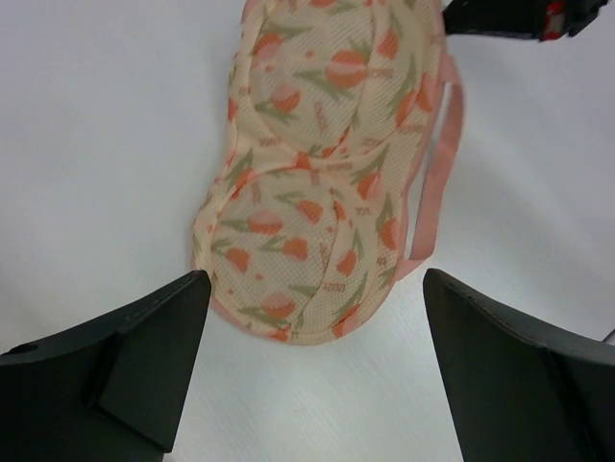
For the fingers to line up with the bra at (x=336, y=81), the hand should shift 1.6cm right.
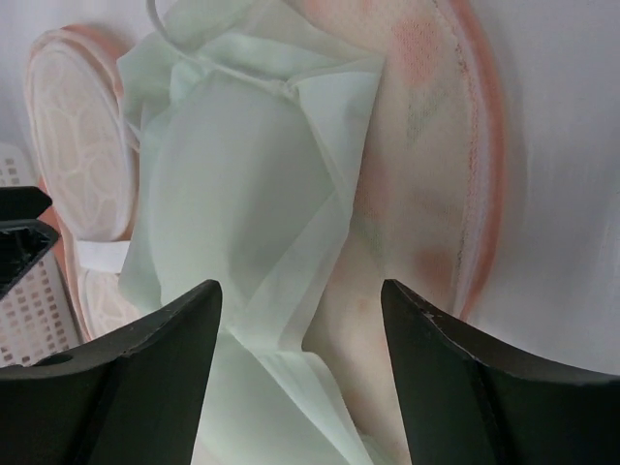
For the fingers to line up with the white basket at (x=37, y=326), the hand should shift 29.9cm left.
